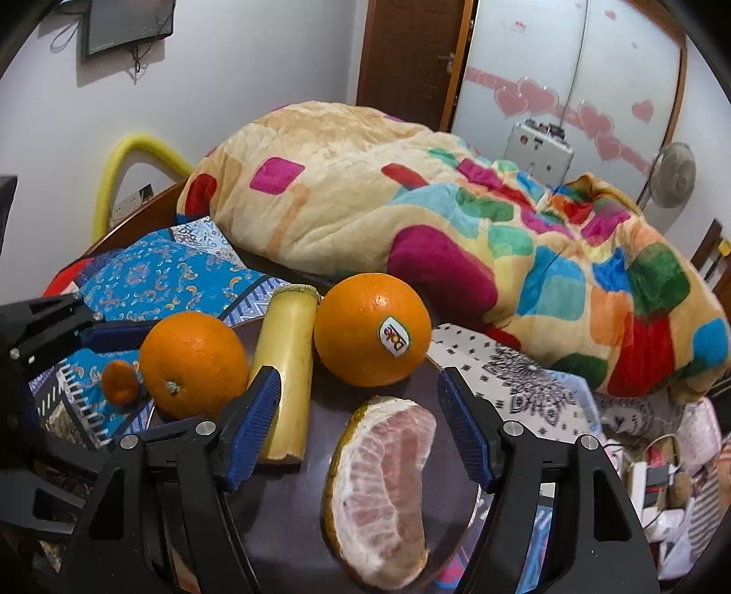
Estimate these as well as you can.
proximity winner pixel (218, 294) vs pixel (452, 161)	Pixel (218, 294)
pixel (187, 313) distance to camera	13 cm
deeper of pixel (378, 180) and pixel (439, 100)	Pixel (439, 100)
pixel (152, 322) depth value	14 cm
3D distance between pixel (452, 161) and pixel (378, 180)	34 cm
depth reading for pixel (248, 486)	12 cm
